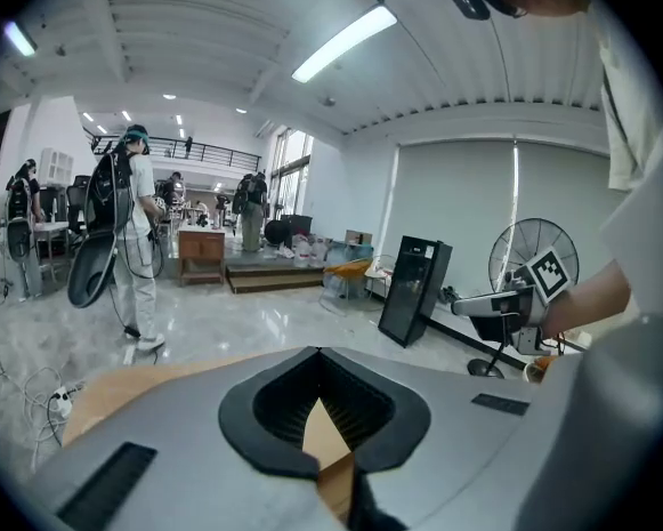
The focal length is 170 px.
If I'm looking through this camera, how far away is the surface at <251, 210>? (in metres) Answer in JSON.
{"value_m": 3.16}
In the actual world, the surface at <345, 196> is how far from the surface at <251, 210>? (in metres) Answer in JSON.
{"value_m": 1.93}
Camera distance of the surface at <345, 196>? (in metres) Answer in JSON.
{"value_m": 3.33}
